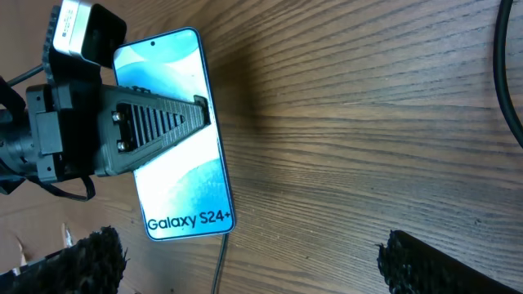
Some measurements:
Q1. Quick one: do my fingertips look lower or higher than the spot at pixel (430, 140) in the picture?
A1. lower

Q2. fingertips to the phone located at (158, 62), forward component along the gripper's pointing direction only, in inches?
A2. 5

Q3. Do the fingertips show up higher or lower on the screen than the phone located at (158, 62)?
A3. lower

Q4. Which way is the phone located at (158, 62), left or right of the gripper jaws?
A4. left

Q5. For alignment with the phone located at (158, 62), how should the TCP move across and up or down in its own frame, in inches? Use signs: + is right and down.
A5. -3, -2

